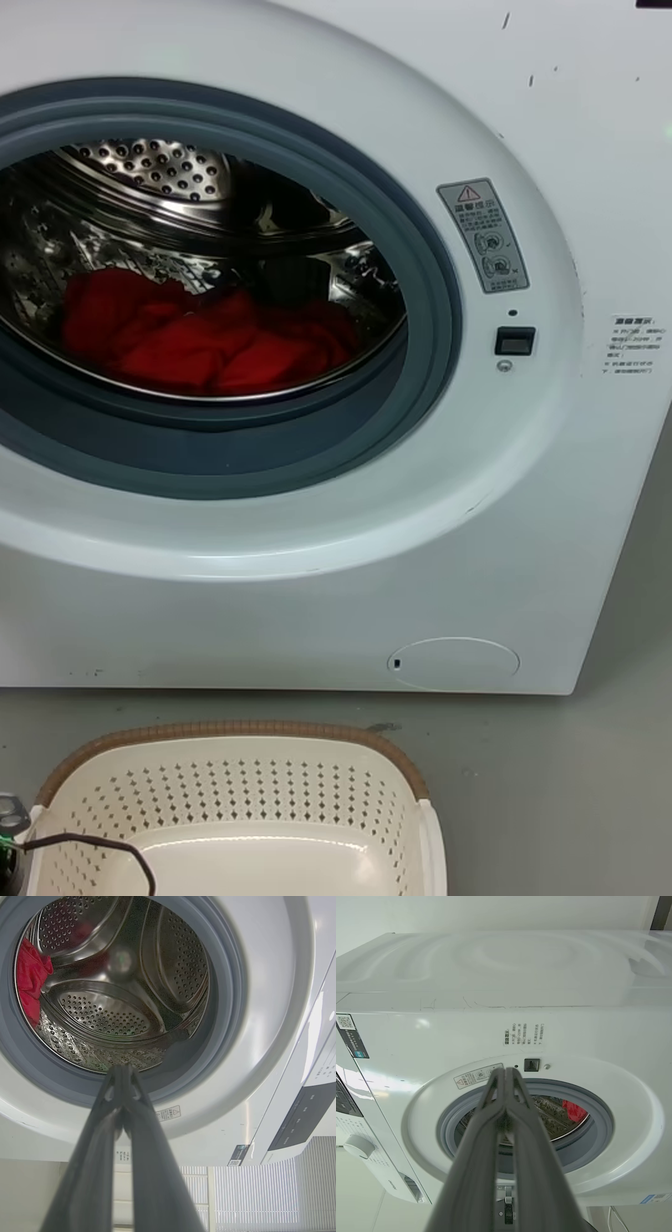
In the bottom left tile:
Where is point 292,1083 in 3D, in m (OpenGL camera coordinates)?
(0.182, -0.028, -0.378)

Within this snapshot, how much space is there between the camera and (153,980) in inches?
25.69

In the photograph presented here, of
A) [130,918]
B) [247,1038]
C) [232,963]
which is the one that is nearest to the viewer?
[232,963]

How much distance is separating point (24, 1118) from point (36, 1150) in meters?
0.08

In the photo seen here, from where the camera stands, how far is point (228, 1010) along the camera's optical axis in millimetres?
312

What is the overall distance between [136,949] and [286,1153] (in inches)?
22.74

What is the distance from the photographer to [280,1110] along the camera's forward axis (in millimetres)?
409

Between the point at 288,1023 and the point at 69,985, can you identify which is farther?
the point at 69,985

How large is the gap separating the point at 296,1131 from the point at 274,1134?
0.05 m

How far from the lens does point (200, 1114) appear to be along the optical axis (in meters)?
0.41

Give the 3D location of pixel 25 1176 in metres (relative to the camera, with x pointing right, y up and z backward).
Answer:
(-0.654, -0.526, -0.979)

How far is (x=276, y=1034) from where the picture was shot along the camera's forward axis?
338mm

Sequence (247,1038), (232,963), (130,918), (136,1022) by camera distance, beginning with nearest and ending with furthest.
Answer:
(232,963) → (247,1038) → (130,918) → (136,1022)

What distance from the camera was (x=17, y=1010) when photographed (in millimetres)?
345

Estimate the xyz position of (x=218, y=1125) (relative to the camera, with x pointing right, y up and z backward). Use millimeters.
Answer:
(82, -103, -411)

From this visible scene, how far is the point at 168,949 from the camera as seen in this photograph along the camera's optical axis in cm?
60.5

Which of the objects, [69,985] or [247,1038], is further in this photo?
[69,985]

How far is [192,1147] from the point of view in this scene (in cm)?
43.9

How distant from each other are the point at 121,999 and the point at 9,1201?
36.45 inches

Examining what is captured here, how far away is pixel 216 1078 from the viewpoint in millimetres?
377

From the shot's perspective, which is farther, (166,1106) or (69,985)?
(69,985)

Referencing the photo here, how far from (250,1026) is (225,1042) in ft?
0.13

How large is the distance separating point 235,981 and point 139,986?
1.377ft
